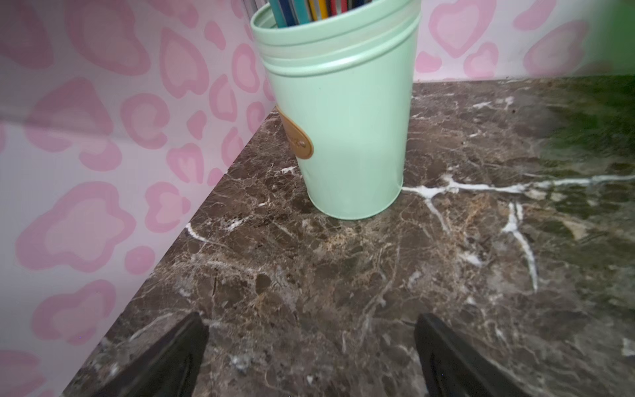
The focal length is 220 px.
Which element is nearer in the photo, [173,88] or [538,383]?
[538,383]

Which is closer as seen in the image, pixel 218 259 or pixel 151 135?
pixel 218 259

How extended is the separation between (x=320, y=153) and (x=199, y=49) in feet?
0.878

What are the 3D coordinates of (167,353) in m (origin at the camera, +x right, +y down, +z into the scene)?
(-0.046, 0.046, 0.071)

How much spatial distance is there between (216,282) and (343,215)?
140mm

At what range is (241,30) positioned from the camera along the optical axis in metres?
0.361

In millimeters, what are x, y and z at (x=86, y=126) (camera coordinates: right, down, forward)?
(-226, -67, 223)

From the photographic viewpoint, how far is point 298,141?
0.171 metres

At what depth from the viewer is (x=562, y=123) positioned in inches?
9.02

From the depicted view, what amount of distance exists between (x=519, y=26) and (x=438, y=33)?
0.291 feet

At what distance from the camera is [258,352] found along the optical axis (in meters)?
0.173

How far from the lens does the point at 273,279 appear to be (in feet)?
0.676

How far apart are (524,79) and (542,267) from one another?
0.829 ft

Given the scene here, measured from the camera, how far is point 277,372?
6.39 inches

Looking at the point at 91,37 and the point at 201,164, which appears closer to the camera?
the point at 91,37

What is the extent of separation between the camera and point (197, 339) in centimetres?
8.8

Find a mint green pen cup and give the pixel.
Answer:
[339, 119]

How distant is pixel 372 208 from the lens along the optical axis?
211mm
